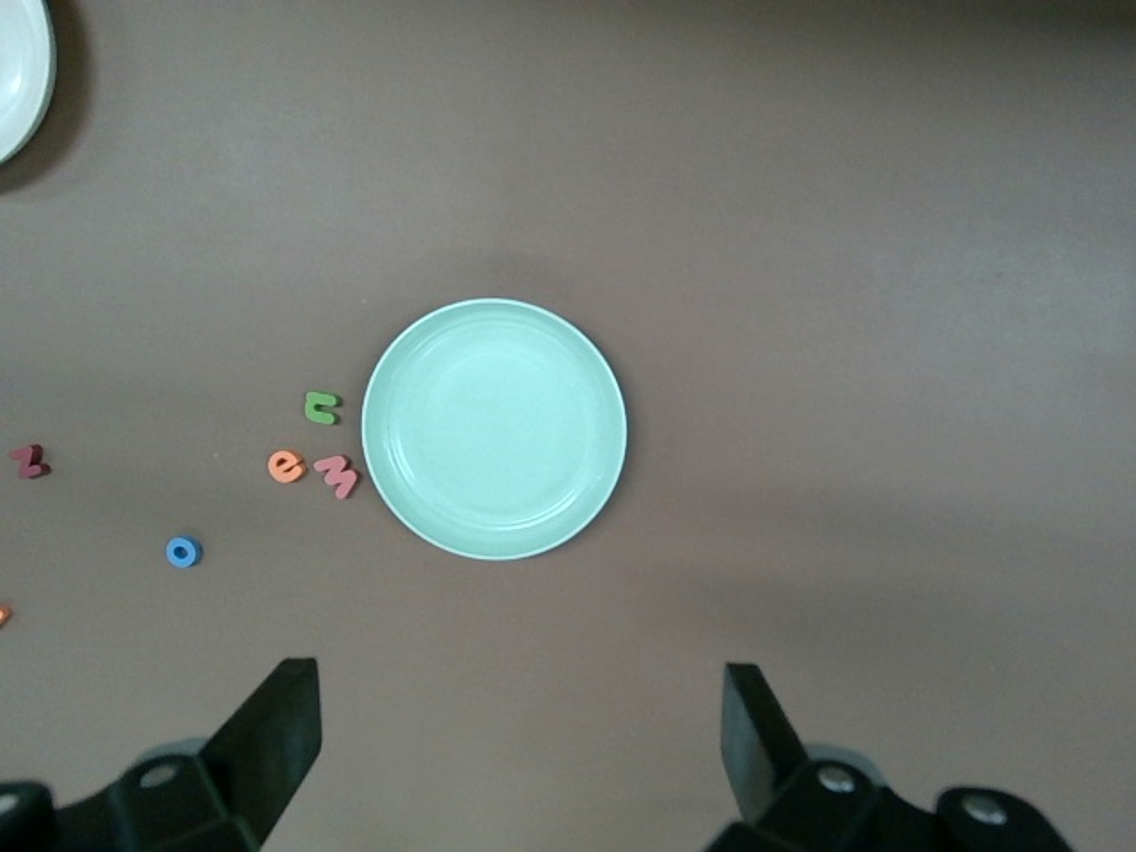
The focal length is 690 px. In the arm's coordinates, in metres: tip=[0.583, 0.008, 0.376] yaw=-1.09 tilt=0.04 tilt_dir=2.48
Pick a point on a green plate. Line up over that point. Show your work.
Green plate: at (494, 430)
Where the gripper would land: (571, 441)
Offset right in the image: about -0.060 m
Offset up in the image: about 0.009 m
Image right, in the arm's axes = (cos(yaw), sin(yaw)) = (cos(-1.09), sin(-1.09)) = (0.462, -0.887)
Image up, in the arm's axes = (-sin(yaw), cos(yaw)) = (0.887, 0.462)
Move = offset right * image right + offset up * image up = -0.060 * (0.462, -0.887) + 0.009 * (0.887, 0.462) = (-0.020, 0.057) m
Goal = tip + move = (0.583, 0.008) + (-0.020, 0.057) = (0.563, 0.065) m
Distance to move = sqrt((-0.020)^2 + 0.057^2) = 0.060 m
Lined up already (within 0.02 m)? 0.060 >= 0.02, so no
